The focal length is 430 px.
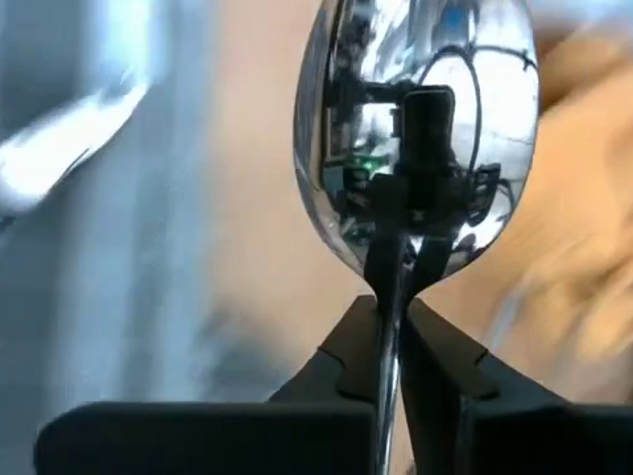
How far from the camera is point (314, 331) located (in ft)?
0.75

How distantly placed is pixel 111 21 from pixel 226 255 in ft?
0.32

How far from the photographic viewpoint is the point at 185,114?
0.546ft

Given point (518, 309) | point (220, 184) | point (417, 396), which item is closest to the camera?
point (417, 396)

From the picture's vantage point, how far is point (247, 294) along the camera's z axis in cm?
20.4

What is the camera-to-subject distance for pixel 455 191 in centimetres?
8.4

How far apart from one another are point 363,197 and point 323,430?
5.7 centimetres

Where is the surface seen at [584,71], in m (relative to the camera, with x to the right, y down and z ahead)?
(0.169, -0.105, 0.261)

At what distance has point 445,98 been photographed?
80mm

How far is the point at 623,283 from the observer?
30.9 centimetres

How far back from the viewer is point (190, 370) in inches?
7.53

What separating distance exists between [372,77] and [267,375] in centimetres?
17.3

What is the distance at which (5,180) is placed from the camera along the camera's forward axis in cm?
14.3

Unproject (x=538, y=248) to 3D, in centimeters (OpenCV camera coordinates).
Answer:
(13.8, 0.7, 25.8)

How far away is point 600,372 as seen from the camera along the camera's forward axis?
0.45 metres

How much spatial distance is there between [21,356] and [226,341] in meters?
0.08

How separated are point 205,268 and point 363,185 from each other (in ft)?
0.40

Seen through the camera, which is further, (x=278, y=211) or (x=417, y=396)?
(x=278, y=211)

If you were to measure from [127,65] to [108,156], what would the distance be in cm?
3.2

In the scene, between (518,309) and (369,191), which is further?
(518,309)

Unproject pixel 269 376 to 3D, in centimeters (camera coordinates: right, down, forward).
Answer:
(-2.4, 7.1, 21.7)

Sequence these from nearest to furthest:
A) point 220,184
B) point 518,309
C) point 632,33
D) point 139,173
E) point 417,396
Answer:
point 417,396 → point 139,173 → point 220,184 → point 632,33 → point 518,309

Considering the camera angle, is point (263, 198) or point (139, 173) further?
point (263, 198)
